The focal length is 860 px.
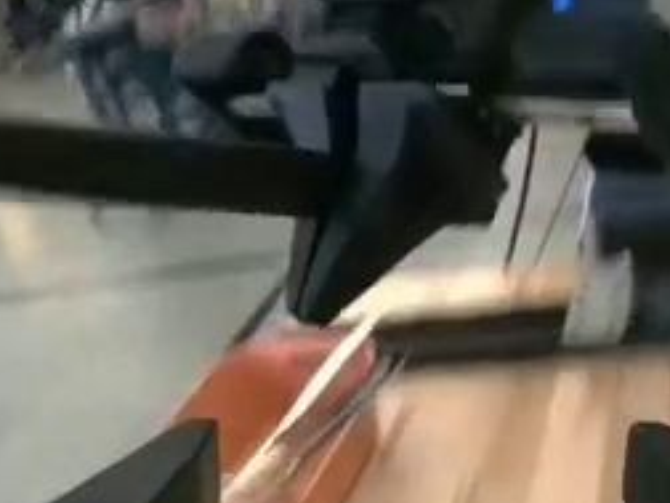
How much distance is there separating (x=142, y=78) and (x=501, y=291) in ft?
12.450

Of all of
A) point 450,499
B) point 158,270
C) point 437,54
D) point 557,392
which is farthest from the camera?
point 158,270

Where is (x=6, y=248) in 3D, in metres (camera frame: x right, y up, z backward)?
(-1.704, 0.009, -4.494)

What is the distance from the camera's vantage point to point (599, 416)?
2.095 feet

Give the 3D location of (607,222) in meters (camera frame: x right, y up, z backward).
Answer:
(0.207, 0.022, -0.653)

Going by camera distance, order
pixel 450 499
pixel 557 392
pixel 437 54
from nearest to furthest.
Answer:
pixel 437 54, pixel 450 499, pixel 557 392

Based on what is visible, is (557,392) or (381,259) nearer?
(381,259)

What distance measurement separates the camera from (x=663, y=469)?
3.67 inches

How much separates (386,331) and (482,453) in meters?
0.207

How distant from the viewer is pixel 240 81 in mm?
328

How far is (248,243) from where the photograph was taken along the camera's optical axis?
357.3 cm

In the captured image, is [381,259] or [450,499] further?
[450,499]

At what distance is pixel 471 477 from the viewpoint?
62.0 cm

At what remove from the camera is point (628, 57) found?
22.7cm

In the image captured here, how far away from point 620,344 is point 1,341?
312.4cm

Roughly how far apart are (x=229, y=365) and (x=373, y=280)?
464 millimetres

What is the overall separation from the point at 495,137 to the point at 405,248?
0.046 metres

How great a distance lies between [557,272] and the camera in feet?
2.734

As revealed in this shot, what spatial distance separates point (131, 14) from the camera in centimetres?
423.7

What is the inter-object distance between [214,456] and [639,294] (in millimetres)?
643

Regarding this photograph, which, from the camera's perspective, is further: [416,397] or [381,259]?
[416,397]

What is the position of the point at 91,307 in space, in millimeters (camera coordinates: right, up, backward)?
(-970, -226, -3439)

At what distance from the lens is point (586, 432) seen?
627mm
